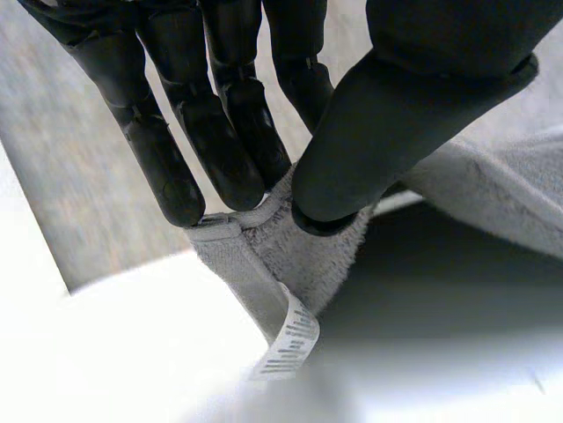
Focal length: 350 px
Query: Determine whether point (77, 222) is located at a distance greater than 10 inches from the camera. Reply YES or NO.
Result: YES
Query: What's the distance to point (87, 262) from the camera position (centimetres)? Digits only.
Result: 60.5
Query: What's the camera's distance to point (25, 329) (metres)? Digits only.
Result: 0.457
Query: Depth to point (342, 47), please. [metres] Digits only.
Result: 0.631
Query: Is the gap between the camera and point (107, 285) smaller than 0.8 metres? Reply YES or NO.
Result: YES
